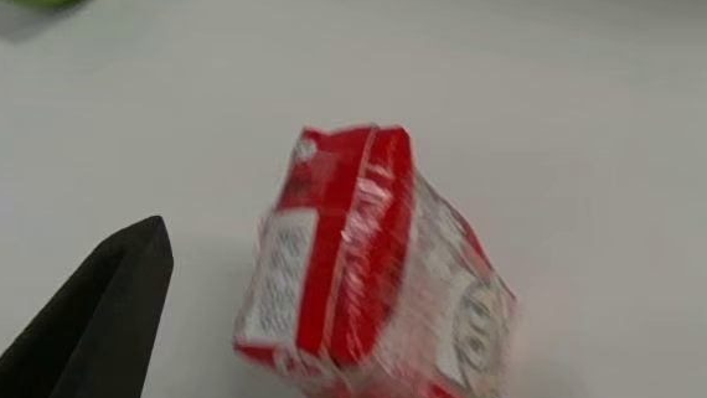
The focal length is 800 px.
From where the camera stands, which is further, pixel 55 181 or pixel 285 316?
pixel 55 181

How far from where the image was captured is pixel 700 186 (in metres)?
0.220

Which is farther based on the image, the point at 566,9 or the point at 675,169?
the point at 566,9

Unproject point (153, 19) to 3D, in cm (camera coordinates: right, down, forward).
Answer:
(-7.9, -7.1, 33.7)

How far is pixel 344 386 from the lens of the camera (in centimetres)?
14.7

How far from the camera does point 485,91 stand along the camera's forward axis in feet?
0.860

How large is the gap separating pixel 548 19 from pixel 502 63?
2.2 centimetres

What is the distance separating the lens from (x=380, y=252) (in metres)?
0.150

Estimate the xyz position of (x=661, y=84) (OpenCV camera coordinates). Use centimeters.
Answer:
(9.4, -3.5, 24.0)

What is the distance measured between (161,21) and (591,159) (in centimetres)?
18.6

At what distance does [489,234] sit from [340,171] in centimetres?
9.2

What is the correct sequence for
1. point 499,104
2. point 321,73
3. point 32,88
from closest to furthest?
point 499,104 < point 321,73 < point 32,88

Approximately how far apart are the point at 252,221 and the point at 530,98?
0.099 m

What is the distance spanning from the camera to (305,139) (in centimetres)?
16.7

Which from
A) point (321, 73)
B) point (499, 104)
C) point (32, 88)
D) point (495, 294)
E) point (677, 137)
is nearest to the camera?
point (495, 294)

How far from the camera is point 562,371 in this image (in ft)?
0.683

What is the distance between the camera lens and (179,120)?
0.999 ft

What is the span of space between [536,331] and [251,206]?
4.22 inches

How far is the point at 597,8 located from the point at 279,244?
0.528 ft

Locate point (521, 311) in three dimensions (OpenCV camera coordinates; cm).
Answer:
(4.8, 3.2, 22.1)

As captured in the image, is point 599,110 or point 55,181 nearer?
point 599,110

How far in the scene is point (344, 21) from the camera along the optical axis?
11.79 inches

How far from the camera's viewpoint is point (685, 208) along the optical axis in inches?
8.59
